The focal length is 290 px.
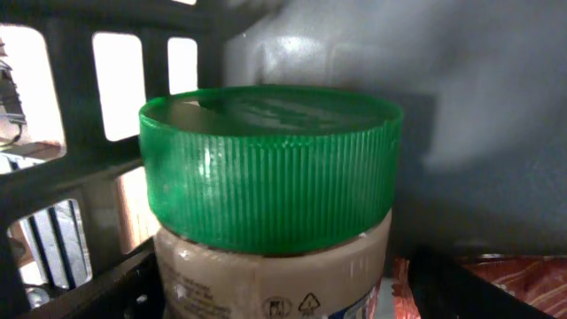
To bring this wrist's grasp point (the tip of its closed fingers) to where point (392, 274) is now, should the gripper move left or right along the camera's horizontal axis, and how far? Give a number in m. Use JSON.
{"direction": "right", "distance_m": 0.044}

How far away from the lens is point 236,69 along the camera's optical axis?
106 mm

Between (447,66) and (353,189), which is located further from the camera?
(447,66)

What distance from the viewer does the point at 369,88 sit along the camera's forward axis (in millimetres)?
98

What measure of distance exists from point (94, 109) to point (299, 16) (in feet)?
0.222

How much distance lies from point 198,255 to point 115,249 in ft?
0.114

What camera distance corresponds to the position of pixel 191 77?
94 millimetres

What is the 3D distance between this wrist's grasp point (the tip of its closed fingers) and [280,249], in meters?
0.039

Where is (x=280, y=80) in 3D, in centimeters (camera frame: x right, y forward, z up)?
(-0.2, 10.4, 2.9)

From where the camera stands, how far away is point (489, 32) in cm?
8.4

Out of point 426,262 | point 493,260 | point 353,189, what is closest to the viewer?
point 353,189

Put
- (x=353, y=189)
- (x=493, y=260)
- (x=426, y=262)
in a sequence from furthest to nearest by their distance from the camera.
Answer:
(x=493, y=260)
(x=426, y=262)
(x=353, y=189)

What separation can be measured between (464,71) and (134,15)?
9.5cm

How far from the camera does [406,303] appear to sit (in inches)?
4.35

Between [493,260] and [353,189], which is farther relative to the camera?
[493,260]

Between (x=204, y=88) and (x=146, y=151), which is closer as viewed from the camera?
(x=146, y=151)

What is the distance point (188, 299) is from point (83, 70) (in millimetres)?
57

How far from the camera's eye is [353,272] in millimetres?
67

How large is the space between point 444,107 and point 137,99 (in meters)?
0.093

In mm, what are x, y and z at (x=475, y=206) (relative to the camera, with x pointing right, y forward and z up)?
(67, 102, -16)

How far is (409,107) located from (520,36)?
35 millimetres

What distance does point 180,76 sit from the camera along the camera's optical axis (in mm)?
89

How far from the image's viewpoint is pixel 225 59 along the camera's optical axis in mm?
104

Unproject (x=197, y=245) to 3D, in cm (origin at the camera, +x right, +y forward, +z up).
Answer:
(-2.0, 6.3, -1.9)

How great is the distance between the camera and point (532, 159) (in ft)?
0.303

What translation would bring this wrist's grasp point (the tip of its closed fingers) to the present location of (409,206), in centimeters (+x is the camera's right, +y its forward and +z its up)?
(4.7, 1.2, 1.6)

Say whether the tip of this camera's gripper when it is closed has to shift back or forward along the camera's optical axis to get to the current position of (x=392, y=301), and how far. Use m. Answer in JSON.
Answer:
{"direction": "forward", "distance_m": 0.023}
